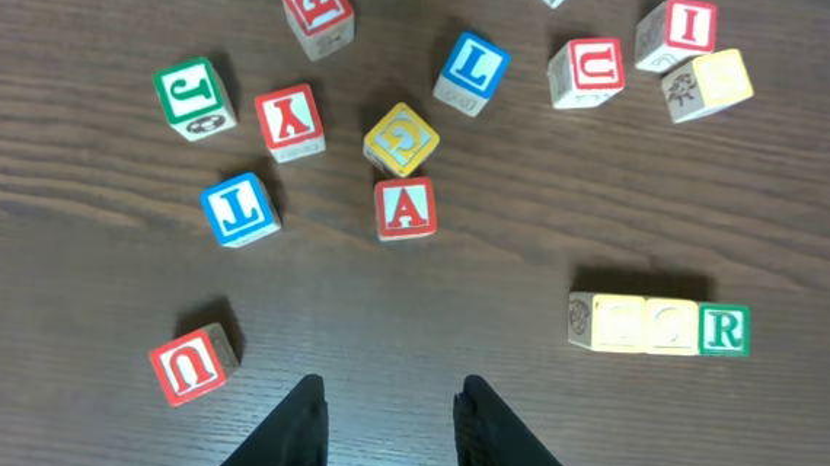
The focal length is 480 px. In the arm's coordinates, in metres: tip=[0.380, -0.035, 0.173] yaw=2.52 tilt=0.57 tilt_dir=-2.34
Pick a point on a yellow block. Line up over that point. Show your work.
Yellow block: pixel (402, 140)
Going straight down, the gripper lands at: (356, 325)
Gap right in the picture ≈ 0.022 m
Gap up in the picture ≈ 0.100 m
Picture right, in the arm's axes = (cos(yaw), sin(yaw)) = (cos(2.52), sin(2.52)) = (-0.813, 0.582)
Picture up, in the arm's axes = (-sin(yaw), cos(yaw)) = (-0.582, -0.813)
Move = gap right × picture right + gap up × picture up = 0.022 × (-0.813, 0.582) + 0.100 × (-0.582, -0.813) = (-0.076, -0.068) m
New position = tip + move = (0.380, -0.035) + (-0.076, -0.068) = (0.304, -0.103) m
Distance to move = √((-0.076)² + (-0.068)²) = 0.102 m
Lined up already (within 0.02 m)? 0.102 ≥ 0.02, so no
